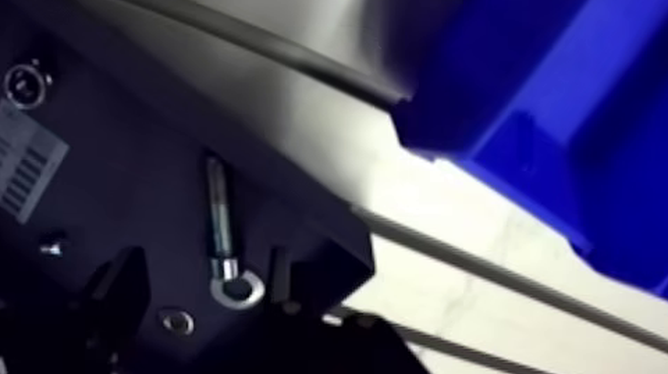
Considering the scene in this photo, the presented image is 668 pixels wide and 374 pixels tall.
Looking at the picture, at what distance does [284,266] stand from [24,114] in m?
0.122

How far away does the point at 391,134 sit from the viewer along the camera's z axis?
201 mm

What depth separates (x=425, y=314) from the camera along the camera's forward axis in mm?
246

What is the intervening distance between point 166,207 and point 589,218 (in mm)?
167

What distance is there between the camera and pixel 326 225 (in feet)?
0.604

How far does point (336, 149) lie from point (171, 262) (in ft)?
0.281

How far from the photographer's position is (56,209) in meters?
0.205

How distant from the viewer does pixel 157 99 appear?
159mm

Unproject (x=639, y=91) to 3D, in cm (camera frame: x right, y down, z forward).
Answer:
(12.4, -4.0, 18.8)

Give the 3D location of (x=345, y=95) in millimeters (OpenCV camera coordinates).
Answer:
(4, -33, 193)

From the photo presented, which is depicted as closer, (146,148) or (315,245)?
(146,148)

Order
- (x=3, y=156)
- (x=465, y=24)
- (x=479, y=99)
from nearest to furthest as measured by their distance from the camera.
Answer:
(x=479, y=99), (x=465, y=24), (x=3, y=156)

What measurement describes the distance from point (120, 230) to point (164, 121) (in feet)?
0.179

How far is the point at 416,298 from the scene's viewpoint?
0.790 feet

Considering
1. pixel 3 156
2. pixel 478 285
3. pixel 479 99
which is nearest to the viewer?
pixel 479 99

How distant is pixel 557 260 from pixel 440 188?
7.3 centimetres

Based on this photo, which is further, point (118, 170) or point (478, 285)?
point (478, 285)

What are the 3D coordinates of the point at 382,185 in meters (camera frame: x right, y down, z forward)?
(0.019, -0.001, 0.211)

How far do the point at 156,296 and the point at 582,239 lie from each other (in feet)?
0.598

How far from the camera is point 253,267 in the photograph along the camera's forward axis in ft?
0.721

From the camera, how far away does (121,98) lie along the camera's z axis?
0.602 feet

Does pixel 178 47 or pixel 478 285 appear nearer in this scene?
pixel 178 47

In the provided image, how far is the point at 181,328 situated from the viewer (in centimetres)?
23.7
